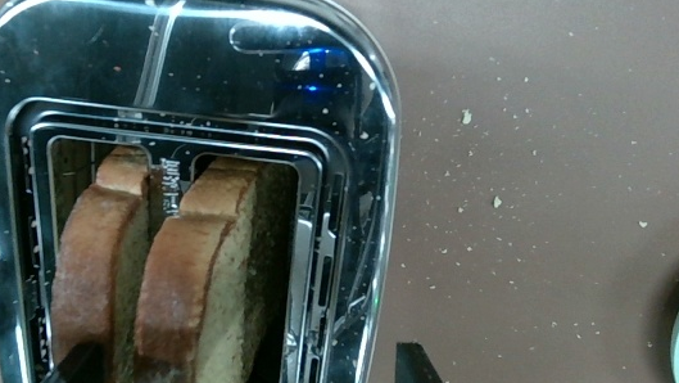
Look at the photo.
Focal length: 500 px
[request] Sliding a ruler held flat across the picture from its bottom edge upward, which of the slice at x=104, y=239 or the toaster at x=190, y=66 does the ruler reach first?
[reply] the slice
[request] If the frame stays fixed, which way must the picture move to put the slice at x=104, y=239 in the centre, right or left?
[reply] right
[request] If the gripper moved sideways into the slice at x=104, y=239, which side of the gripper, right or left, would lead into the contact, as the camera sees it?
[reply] left
